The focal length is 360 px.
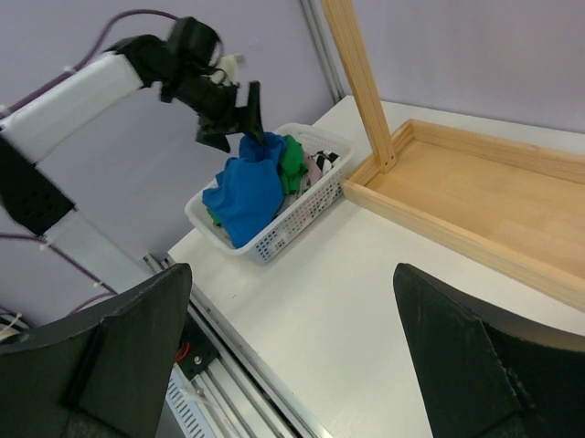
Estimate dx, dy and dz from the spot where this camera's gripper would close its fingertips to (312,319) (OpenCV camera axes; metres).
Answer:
(0.030, 0.150, 0.477)

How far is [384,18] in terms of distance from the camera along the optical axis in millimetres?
810

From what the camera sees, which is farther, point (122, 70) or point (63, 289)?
point (63, 289)

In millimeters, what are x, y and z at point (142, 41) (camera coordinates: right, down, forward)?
(-206, -243, 474)

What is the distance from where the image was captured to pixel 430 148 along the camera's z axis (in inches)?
31.31

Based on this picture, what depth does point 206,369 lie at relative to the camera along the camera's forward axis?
2.098 ft

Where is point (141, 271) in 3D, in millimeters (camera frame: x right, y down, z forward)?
(-253, 79, 582)

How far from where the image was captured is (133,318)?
9.6 centimetres

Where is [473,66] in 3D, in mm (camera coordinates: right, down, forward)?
(369, -328, 739)

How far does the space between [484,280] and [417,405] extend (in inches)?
8.64

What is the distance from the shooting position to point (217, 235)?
766 mm

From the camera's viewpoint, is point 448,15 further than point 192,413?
Yes

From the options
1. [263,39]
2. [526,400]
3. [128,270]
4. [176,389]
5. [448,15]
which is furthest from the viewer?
[263,39]

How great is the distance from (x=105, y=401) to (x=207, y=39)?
570mm

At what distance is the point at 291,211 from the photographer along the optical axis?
0.699m

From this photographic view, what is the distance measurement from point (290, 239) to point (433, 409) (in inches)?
25.89

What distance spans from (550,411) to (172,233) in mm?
972

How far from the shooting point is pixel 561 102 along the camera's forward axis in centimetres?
66.5

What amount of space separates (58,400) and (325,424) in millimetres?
514

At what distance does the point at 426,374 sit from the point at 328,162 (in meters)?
0.691

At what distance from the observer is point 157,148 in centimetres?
84.7

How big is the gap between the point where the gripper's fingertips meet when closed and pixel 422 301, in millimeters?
54

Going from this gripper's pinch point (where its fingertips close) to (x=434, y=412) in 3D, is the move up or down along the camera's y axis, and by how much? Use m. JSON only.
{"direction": "down", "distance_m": 0.039}

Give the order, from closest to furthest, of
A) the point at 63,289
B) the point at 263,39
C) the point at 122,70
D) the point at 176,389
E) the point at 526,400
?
the point at 526,400, the point at 122,70, the point at 176,389, the point at 63,289, the point at 263,39

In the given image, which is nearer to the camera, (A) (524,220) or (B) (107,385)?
(B) (107,385)

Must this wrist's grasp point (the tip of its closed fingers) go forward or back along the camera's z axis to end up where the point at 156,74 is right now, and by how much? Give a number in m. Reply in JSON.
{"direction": "forward", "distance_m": 0.345}

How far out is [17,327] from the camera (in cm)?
78.1
